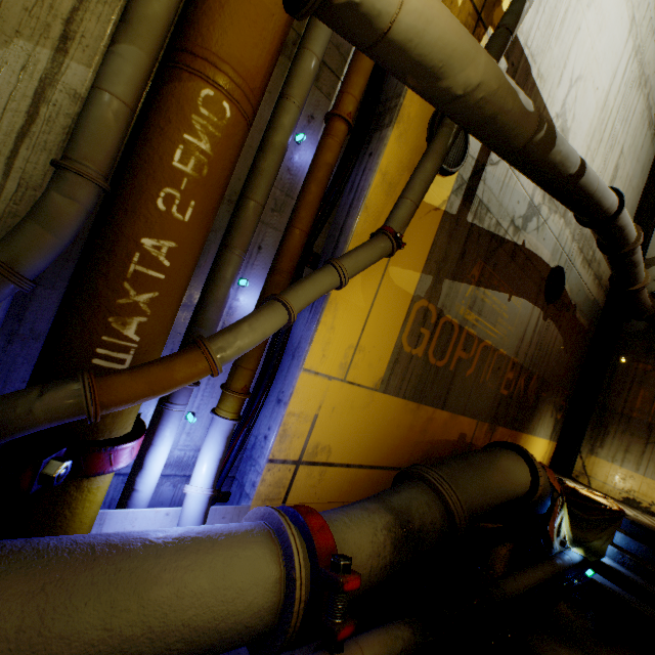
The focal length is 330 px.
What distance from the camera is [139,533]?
2104mm

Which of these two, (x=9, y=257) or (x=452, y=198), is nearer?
(x=9, y=257)

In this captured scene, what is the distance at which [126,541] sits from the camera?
1.98 meters

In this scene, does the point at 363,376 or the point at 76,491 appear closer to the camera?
the point at 76,491

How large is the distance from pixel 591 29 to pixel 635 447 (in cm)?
932

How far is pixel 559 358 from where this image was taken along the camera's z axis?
8.22m

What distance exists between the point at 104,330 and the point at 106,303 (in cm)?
18

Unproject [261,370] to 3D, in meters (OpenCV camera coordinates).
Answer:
(-0.76, 0.50, 3.76)

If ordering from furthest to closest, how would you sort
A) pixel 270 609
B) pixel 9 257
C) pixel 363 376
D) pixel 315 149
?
pixel 363 376 > pixel 315 149 > pixel 270 609 > pixel 9 257

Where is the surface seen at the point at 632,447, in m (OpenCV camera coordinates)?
(7.79, 3.07, 8.35)

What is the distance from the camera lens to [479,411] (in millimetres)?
6242

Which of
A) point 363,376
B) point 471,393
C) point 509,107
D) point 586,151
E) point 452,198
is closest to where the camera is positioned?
point 509,107

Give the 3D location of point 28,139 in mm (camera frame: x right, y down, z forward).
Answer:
(-1862, -1168, 2037)

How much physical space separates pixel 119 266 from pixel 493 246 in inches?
211

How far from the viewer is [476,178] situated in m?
4.81

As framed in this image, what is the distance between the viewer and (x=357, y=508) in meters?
3.30

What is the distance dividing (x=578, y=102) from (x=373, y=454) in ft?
24.8

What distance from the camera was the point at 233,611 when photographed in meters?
2.08

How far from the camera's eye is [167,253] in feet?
7.82

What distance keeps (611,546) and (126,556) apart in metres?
7.86

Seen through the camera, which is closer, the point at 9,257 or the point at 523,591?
the point at 9,257

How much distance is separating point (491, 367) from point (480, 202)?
9.97 feet

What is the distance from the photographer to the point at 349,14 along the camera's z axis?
202 cm
